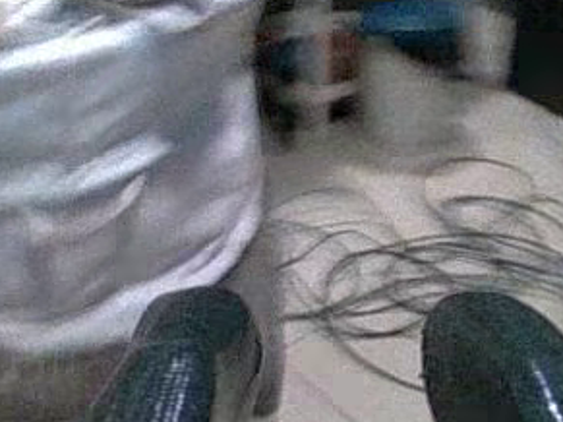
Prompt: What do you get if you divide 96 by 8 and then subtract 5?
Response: It comes to seven.

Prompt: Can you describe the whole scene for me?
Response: Two dark, rounded gripper fingers poke in from the bottom of a blurry view. Between and beyond them, loose loops of thin dark strands lie on a pale surface, with a shiny, wrinkled silvery-white item on the left. The background is dark, with blurred patches of blue and reddish color.

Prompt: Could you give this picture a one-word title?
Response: Tangle

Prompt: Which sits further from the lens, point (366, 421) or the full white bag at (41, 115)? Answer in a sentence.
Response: Checking the full white bag at (41, 115) against point (366, 421), the farther from the camera turns out to be point (366, 421).

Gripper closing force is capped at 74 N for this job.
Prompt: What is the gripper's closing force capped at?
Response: The closing force is capped at 74 N.

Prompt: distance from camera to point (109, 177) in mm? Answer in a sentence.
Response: The estimated depth of point (109, 177) from the camera is 579 millimeters.

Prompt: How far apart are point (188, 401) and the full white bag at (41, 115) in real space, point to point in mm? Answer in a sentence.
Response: The distance separating point (188, 401) and the full white bag at (41, 115) is roughly 495 millimeters.

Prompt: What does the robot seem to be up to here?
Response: It seems to be reaching toward a pile of thin dark strands on a pale surface, though the exact task isn't clear.

